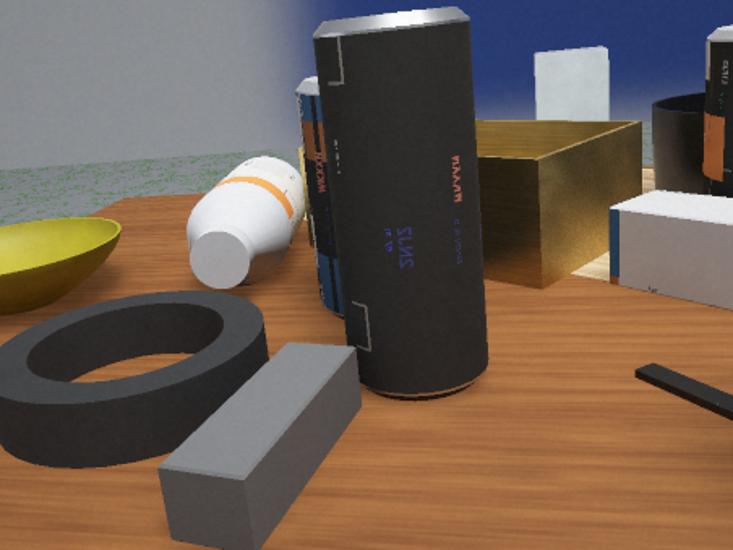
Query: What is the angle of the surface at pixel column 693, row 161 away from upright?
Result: 3°
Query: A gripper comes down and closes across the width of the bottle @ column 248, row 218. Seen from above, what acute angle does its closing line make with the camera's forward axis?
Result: 87°
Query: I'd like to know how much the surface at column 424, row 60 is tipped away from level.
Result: 90°
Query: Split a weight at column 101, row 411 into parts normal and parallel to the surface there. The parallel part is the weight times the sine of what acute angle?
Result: 90°
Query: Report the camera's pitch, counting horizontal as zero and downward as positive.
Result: 18°
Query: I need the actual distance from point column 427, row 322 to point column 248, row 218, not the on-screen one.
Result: 15.7 centimeters
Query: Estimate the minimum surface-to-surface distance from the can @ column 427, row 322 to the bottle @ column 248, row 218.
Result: 8.6 centimeters
